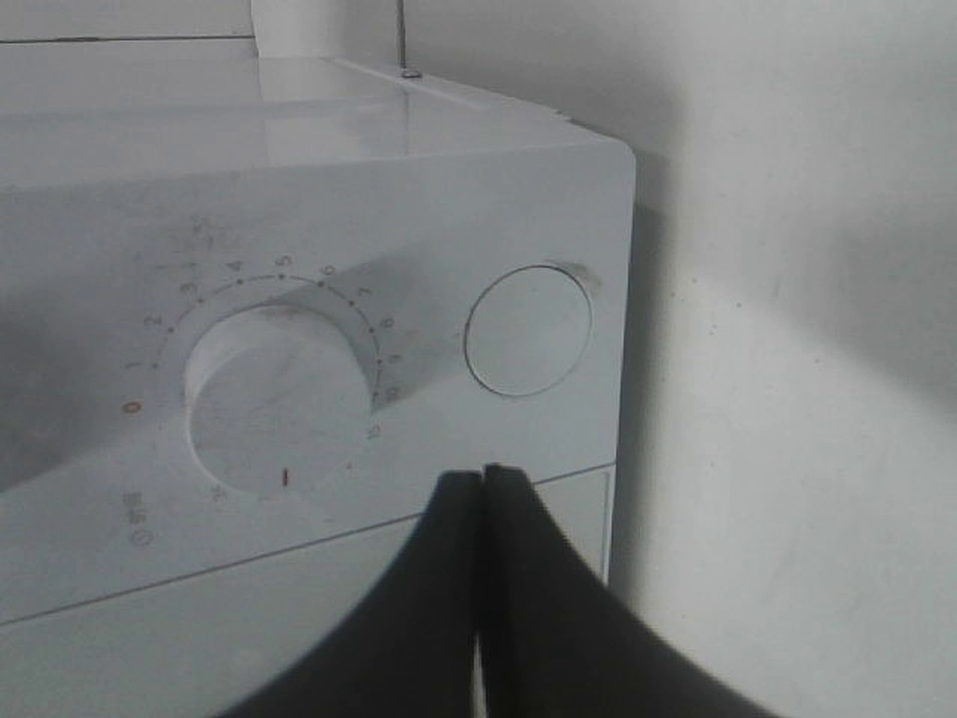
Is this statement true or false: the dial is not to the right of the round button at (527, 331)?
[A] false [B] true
B
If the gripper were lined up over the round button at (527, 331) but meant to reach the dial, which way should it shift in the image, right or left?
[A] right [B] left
B
